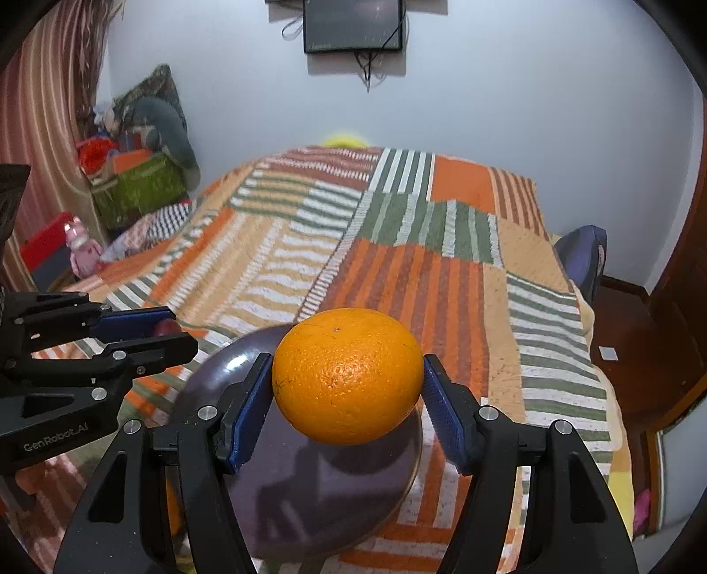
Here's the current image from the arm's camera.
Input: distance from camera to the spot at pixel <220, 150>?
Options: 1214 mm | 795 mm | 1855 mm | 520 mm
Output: 1214 mm
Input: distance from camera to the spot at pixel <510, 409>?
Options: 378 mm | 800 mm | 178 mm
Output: 178 mm
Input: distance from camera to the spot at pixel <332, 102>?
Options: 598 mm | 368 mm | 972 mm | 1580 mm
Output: 972 mm
